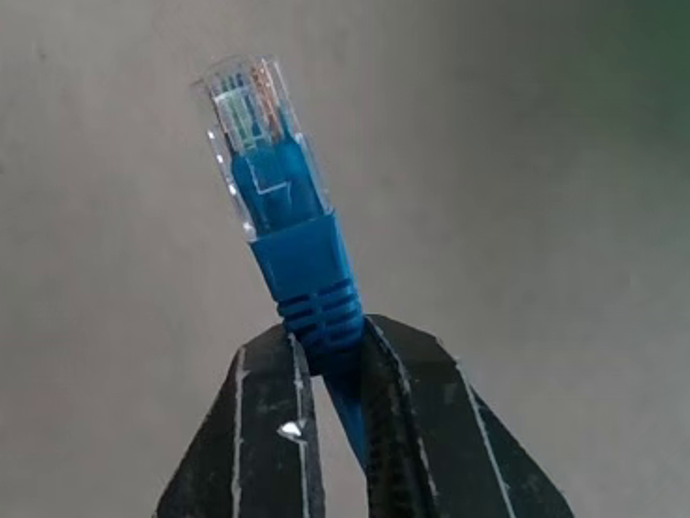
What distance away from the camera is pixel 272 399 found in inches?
3.04

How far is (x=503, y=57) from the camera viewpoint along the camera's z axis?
0.420ft

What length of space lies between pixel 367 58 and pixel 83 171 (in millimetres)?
51

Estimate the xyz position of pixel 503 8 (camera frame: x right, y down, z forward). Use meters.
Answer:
(0.026, -0.042, 0.128)

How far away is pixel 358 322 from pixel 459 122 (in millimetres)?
50

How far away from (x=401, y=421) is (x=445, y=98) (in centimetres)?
6.9

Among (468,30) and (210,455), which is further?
(468,30)

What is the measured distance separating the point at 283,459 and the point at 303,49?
0.248 feet

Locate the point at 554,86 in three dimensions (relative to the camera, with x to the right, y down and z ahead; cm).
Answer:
(3.5, -2.9, 13.0)

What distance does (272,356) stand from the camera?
3.39 inches

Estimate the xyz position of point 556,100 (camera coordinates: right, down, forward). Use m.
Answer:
(0.035, -0.027, 0.130)

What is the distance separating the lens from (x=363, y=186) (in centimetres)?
12.6

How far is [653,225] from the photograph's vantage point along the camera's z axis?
0.441 ft

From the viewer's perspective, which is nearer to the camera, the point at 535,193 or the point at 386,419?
the point at 386,419

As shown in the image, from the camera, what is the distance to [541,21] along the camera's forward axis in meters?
0.129

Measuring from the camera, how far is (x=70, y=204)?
0.118 m

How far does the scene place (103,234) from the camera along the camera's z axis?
0.392ft

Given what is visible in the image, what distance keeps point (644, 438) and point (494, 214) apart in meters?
0.048

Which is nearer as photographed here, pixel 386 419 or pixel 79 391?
pixel 386 419

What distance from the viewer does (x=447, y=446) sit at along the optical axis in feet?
0.233
